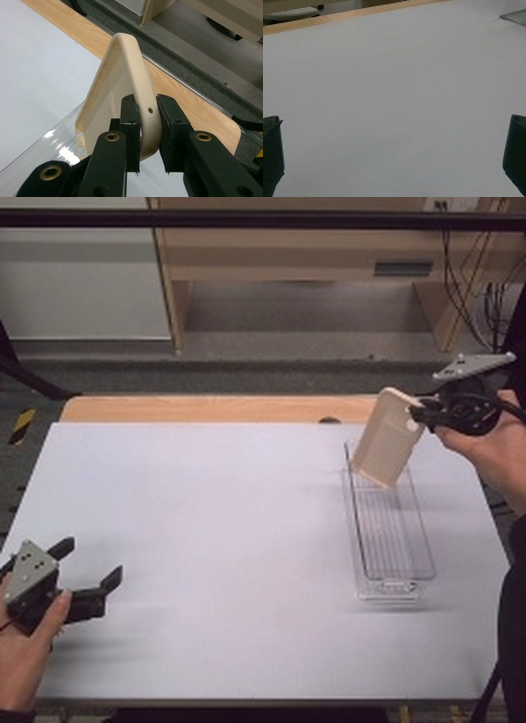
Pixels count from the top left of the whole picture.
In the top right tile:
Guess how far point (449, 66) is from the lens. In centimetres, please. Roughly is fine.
approximately 32 cm
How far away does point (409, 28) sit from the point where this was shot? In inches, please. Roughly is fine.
approximately 16 in
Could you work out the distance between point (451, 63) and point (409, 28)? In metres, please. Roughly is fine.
approximately 0.12 m
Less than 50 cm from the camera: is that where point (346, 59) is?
yes
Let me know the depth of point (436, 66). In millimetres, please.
approximately 316 mm
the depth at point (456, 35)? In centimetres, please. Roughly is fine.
approximately 39 cm
